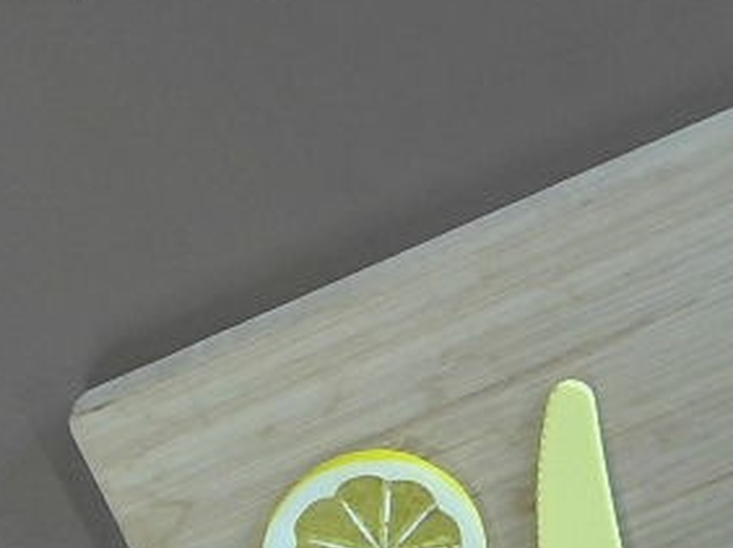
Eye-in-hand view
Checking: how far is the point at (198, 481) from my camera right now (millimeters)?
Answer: 310 millimeters
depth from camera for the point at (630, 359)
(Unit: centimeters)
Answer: 31.1 centimeters
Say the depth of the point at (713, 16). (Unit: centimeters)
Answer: 30.9 centimeters
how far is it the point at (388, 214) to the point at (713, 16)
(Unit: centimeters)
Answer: 9.9 centimeters
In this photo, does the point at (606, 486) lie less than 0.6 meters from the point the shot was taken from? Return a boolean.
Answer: true
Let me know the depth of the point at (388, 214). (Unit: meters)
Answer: 0.315 meters
